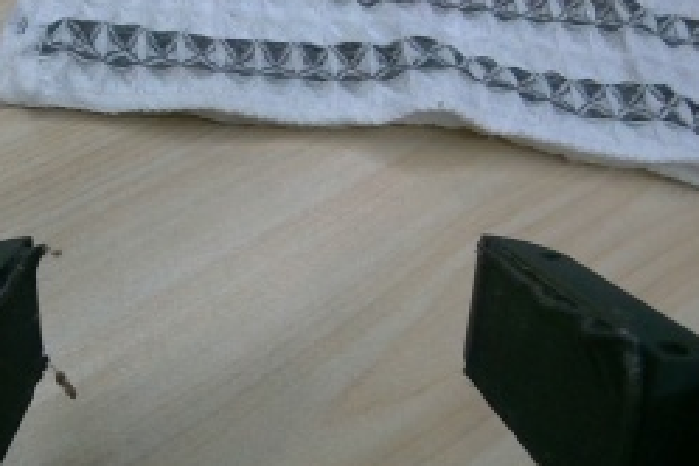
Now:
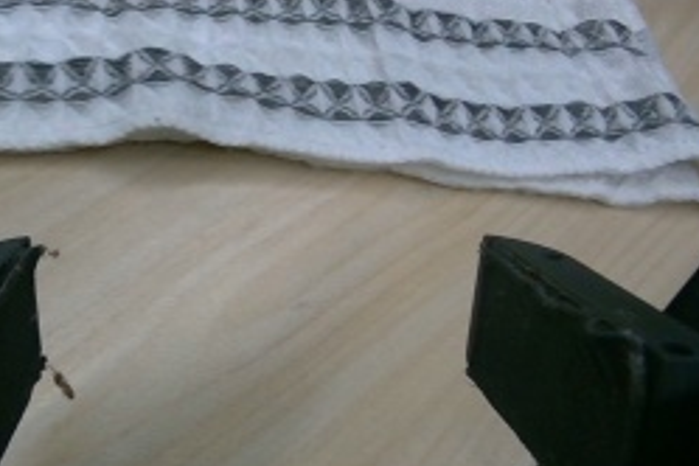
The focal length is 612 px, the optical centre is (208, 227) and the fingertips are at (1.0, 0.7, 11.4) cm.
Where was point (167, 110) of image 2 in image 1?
[445, 96]
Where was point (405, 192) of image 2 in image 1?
[659, 192]
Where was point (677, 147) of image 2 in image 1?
out of view
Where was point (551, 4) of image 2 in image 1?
out of view
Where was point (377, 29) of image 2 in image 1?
[627, 32]
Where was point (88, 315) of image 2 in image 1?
[364, 287]
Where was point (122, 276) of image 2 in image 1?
[400, 247]
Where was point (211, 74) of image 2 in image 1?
[473, 65]
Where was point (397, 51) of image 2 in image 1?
[648, 54]
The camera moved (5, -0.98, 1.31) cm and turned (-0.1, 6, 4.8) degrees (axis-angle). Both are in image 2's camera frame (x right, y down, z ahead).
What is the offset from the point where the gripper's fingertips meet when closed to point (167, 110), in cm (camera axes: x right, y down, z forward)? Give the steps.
In image 1: (445, 96)
Lens distortion: small
With the camera's turn undone = (445, 96) rotated by (0.1, -6, -4.8) degrees = (363, 83)
Shift in x = 363 - 167 = 196 px
Pixels from centre = 363 - 208 = 155 px
Depth = (focal length * move right - pixels from centre * move ahead) / shift = (612 * 5 - 155 * 1.31) / 196 = (3060 - 203.05) / 196 = 2856.95 / 196 = 14.6 cm
Right of the camera = (x - centre x) * depth / focal length = (167 - 208) * 14.6 / 612 = -1.0 cm
Down from the camera = (y - centre y) * depth / focal length = (110 - 227) * 14.6 / 612 = -2.8 cm
From the fingertips = (right, down, depth) - fingertips = (-1.0, -2.8, 14.6) - (1.0, 0.7, 11.4) = (-2.0, -3.5, 3.2) cm
Between the fingers? no
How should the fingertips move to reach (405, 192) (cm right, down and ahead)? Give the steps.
In image 1: (659, 192)
Lens distortion: small
With the camera's turn undone = (659, 192) rotated by (0.1, -6, -4.8) degrees = (563, 161)
Shift in x = 563 - 405 = 158 px
Pixels from centre = 563 - 208 = 355 px
Depth = (focal length * move right - pixels from centre * move ahead) / shift = (612 * 5 - 355 * 1.31) / 158 = (3060 - 465.05) / 158 = 2594.95 / 158 = 16.4 cm
Right of the camera = (x - centre x) * depth / focal length = (405 - 208) * 16.4 / 612 = 5.3 cm
Down from the camera = (y - centre y) * depth / focal length = (192 - 227) * 16.4 / 612 = -0.9 cm
From the fingertips = (right, down, depth) - fingertips = (5.3, -0.9, 16.4) - (1.0, 0.7, 11.4) = (4.3, -1.6, 5.0) cm
Between the fingers? no
